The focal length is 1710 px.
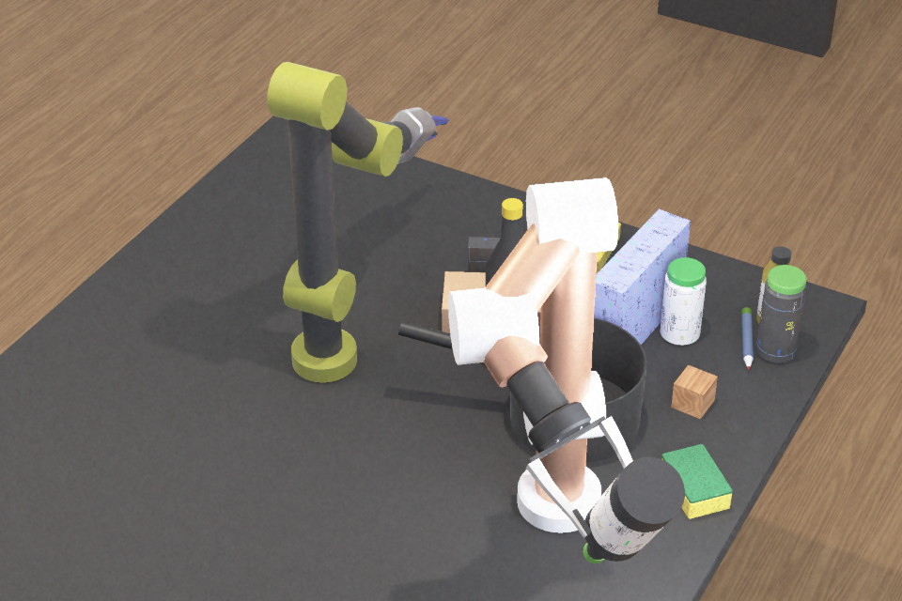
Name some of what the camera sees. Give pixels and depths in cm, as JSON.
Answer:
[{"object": "cube", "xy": [693, 392], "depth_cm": 254.1}, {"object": "bottle", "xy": [633, 510], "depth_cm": 187.6}]

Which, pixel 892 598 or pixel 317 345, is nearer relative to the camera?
pixel 317 345

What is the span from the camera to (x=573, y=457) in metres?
2.332

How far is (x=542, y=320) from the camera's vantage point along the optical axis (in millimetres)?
2208

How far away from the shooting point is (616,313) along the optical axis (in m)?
2.576

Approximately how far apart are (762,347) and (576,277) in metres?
0.619

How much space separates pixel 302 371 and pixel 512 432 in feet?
1.120

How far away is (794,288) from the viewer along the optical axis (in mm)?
2562

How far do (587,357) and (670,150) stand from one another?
2568 mm

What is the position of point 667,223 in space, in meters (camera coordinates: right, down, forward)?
(0.338, -0.120, 2.676)

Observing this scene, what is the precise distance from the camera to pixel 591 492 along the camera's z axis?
7.882 feet

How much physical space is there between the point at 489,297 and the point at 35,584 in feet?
2.522

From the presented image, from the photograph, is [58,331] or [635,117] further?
[635,117]

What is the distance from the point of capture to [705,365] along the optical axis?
2.657 meters

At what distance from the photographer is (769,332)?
2624mm

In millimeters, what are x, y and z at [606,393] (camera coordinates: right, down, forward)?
(236, 142, 2603)

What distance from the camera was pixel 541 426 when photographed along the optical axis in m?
2.029

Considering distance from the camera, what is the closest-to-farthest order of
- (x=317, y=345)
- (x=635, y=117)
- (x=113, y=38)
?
(x=317, y=345)
(x=635, y=117)
(x=113, y=38)
